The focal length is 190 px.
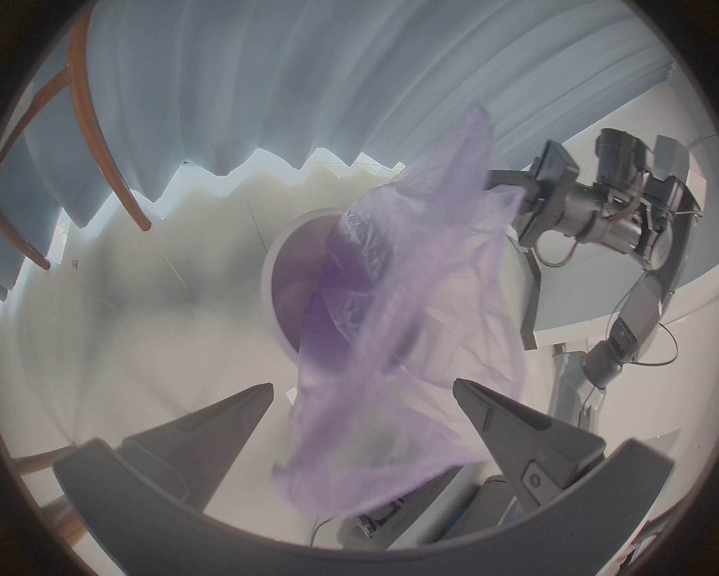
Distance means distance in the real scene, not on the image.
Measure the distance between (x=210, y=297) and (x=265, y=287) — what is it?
0.852 ft

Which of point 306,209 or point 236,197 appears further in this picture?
point 306,209

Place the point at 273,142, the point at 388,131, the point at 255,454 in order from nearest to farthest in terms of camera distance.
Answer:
the point at 255,454, the point at 273,142, the point at 388,131

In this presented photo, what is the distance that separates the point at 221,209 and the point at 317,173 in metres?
0.308

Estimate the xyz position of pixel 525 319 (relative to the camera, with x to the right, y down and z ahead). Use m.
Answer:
(1.120, 0.212, 1.043)

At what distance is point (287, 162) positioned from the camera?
0.456m

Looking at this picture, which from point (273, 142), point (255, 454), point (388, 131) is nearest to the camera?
point (255, 454)

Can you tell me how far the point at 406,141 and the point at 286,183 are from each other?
435 mm

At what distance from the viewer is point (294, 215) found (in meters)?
0.466

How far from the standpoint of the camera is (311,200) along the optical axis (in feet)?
1.653

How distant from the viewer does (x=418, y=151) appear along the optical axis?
2.195ft

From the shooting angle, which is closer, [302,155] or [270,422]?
[270,422]

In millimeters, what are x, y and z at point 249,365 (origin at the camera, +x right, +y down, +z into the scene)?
(-214, 151, 333)

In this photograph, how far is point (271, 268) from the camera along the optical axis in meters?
0.179

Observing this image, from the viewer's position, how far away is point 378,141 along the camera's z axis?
1.856 ft

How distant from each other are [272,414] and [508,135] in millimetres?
1426

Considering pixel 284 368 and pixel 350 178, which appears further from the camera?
pixel 350 178

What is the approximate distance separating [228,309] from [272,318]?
0.253 meters

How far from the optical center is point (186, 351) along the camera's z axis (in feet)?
0.914

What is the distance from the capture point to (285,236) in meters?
0.201

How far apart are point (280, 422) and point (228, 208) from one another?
0.485m

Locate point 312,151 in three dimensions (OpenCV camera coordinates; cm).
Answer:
(-13.0, -38.1, 46.3)

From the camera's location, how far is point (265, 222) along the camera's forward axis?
42.3 cm
